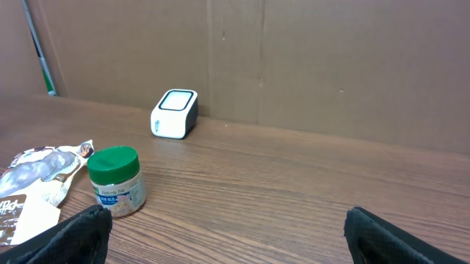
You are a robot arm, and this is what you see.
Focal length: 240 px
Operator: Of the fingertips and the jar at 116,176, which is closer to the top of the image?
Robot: the jar at 116,176
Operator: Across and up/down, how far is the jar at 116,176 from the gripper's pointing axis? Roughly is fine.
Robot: 0.15 m left, then 0.11 m down
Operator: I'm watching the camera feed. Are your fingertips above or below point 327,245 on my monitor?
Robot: above
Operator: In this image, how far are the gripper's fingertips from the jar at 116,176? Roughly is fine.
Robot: 0.26 m
